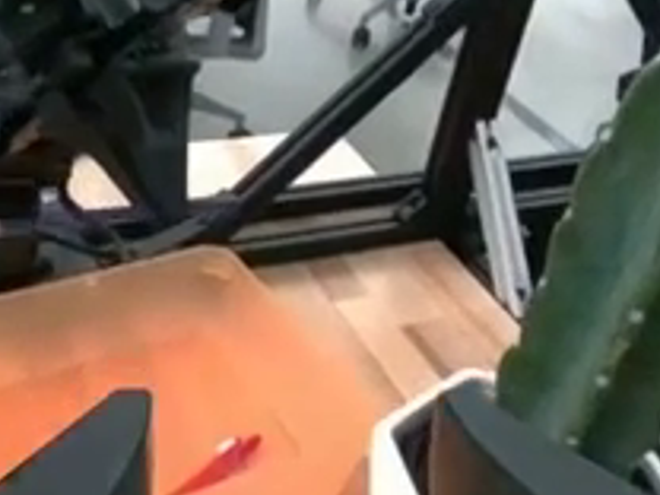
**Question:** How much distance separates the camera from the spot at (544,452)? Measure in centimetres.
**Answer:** approx. 9.2cm

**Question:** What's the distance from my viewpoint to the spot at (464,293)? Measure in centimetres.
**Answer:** approx. 81.8cm

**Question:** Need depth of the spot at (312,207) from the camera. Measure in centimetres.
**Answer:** approx. 85.5cm

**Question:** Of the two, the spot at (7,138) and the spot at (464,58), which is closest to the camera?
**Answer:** the spot at (7,138)

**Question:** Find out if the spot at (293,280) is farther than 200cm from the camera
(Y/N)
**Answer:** N

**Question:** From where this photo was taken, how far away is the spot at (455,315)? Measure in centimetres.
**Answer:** approx. 79.1cm

